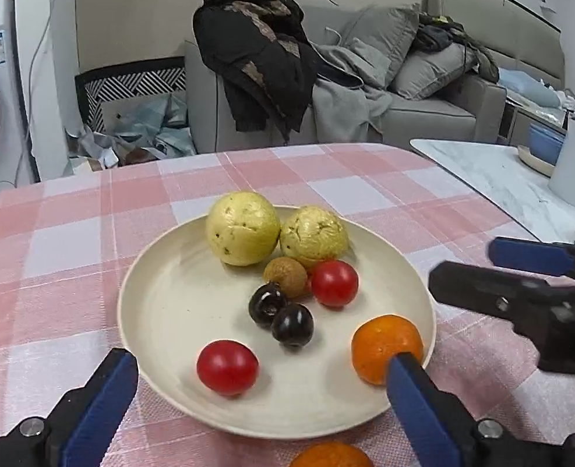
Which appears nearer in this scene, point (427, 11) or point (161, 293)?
point (161, 293)

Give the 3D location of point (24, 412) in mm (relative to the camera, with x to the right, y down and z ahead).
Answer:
(-147, 100, 142)

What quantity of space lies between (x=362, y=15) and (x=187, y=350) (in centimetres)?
175.1

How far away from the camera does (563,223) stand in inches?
24.62

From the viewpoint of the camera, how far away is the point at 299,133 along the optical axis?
113.4 cm

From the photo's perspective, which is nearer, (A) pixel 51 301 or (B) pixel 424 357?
(B) pixel 424 357

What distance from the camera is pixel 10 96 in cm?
87.0

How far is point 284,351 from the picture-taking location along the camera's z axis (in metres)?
0.204

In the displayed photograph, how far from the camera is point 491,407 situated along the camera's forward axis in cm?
17.7

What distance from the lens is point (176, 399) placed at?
151 mm

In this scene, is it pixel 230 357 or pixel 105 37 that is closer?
pixel 230 357

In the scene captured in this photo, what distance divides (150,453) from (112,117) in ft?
5.789

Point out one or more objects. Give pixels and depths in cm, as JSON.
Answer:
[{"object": "cream plate", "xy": [154, 311], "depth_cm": 21.4}, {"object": "tabletop", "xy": [9, 264], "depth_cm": 24.3}, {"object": "dark jacket", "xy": [252, 60], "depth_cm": 90.0}, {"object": "small brown fruit", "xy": [284, 276], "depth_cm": 22.7}]

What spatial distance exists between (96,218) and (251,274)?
17.3 cm

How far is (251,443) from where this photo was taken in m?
0.156

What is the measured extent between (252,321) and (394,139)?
1262mm

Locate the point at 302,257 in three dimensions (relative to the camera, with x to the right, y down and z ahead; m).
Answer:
(0.010, 0.016, 0.239)

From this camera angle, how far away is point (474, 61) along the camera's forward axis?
1.442 m
